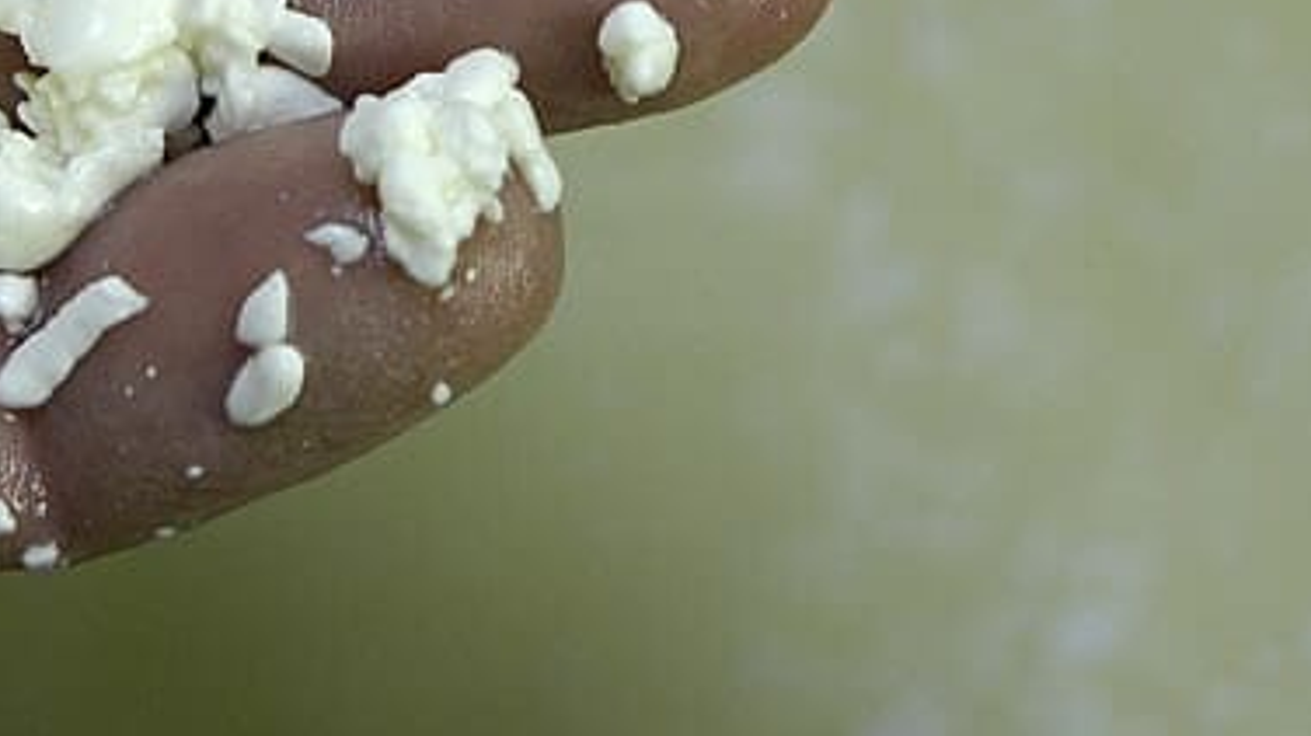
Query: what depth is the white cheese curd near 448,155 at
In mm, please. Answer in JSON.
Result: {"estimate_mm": 300}
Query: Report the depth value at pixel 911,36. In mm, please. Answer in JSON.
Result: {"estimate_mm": 393}
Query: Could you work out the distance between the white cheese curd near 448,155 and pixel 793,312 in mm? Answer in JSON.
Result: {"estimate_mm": 89}
